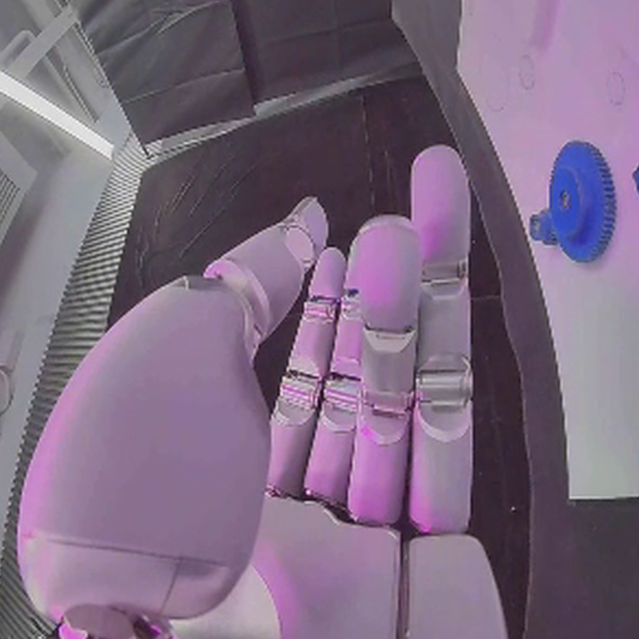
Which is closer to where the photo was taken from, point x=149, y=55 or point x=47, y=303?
It's point x=149, y=55.
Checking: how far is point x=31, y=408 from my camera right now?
853 millimeters.
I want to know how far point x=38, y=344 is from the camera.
Around 987 millimeters.
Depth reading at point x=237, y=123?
Depth: 1191 millimeters.
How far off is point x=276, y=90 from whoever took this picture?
Looks like 1113 millimeters.
